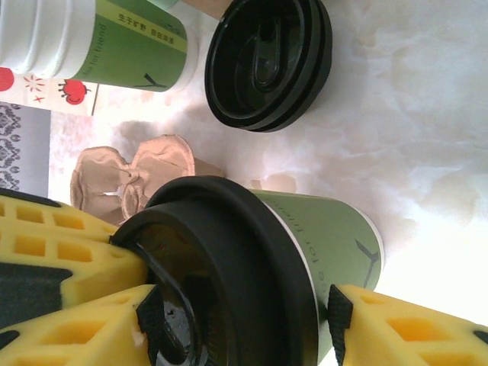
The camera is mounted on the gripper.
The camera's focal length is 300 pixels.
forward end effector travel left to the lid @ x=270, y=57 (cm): 13.8
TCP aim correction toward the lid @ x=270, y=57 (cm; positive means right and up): (1.7, 6.3)
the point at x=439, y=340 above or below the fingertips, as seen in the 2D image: below
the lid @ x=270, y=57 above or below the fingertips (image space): above
